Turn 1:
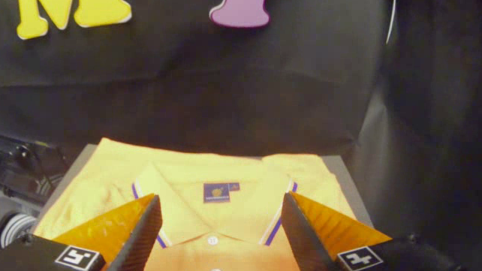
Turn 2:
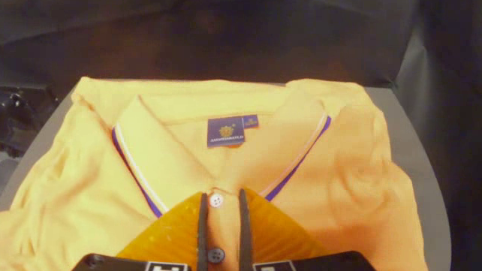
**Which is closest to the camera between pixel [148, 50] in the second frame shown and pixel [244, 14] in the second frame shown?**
Pixel [244, 14] in the second frame shown

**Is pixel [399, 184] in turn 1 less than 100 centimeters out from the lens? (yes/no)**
Yes

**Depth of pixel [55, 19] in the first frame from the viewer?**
39.4 centimeters

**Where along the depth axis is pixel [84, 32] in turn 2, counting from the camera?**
47.8 centimeters

